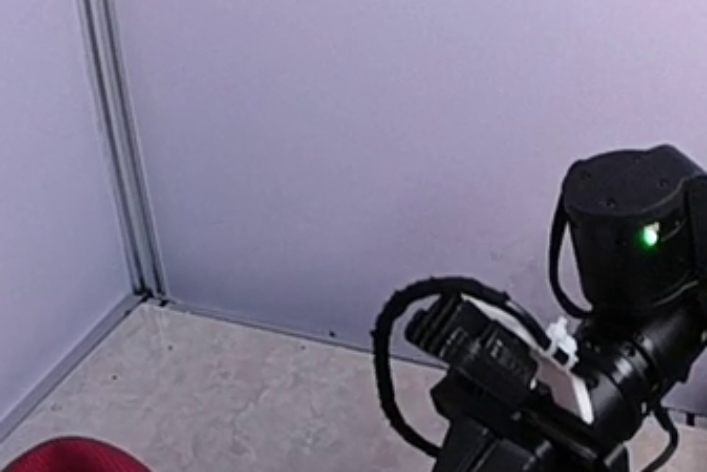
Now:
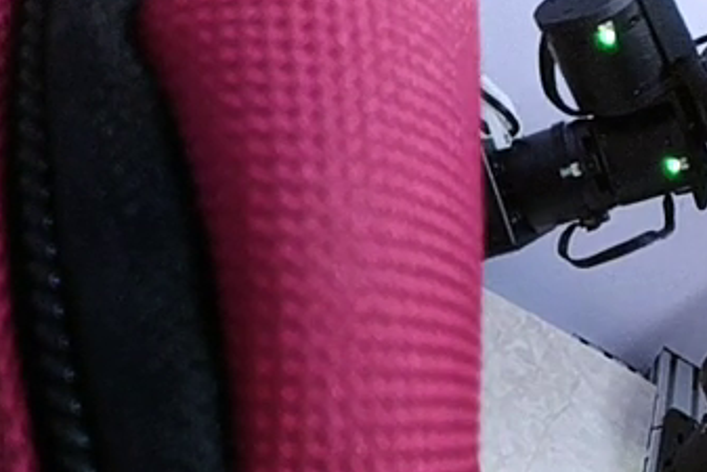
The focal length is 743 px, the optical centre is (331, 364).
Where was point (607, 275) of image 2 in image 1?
hidden
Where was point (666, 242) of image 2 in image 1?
out of view
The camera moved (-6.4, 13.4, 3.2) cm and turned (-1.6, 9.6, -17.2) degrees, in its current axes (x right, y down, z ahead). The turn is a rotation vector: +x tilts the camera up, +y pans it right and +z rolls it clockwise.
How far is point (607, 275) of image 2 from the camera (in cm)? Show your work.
Match in image 1: hidden, so can't triangulate
Depth by eye ≈ 74.2 cm
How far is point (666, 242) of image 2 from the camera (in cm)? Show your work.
Match in image 1: out of view, so can't triangulate
Depth by eye ≈ 69.7 cm
